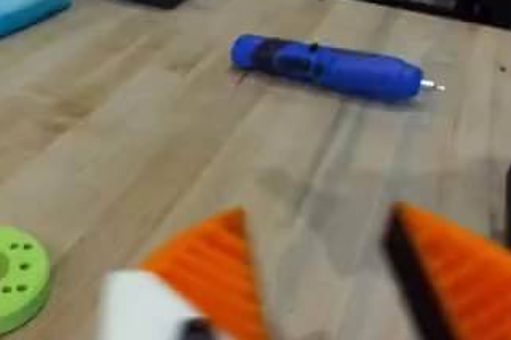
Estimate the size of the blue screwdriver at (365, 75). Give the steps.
True size ≈ 23.6 cm
Opposite edges: (230, 53), (441, 88)
Size in pixels = √((441 - 230)² + (88 - 53)²) = 214 px
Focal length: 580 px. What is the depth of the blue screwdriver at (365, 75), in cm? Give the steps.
Depth = focal length · true size / size in pixels = 580 · 23.6 / 214 = 64.0 cm
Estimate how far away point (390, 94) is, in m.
0.610
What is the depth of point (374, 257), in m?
0.426
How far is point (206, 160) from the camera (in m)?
0.516
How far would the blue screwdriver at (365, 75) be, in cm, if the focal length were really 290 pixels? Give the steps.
Depth = focal length · true size / size in pixels = 290 · 23.6 / 214 = 32.0 cm
